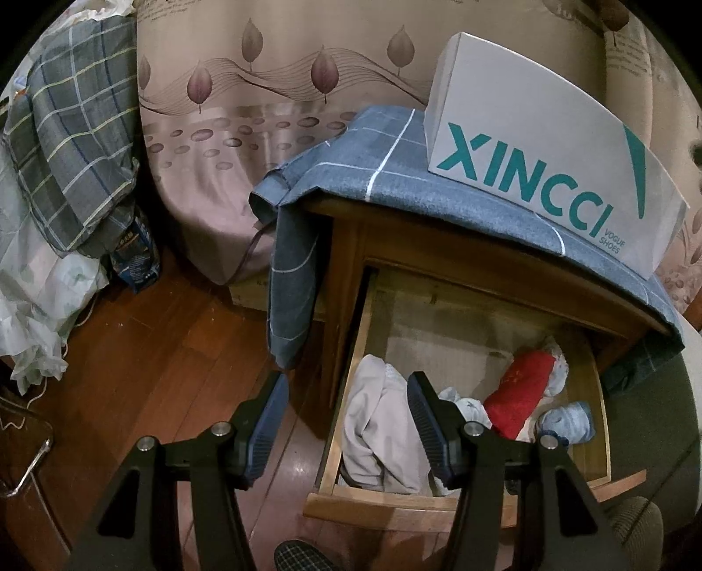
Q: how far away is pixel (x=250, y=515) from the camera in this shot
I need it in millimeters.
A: 349
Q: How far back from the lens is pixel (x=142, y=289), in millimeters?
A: 659
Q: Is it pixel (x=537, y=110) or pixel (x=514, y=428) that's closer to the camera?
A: pixel (x=537, y=110)
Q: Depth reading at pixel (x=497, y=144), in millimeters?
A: 142
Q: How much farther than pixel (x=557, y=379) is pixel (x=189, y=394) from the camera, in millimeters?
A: 212
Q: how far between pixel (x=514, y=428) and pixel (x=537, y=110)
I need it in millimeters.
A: 315
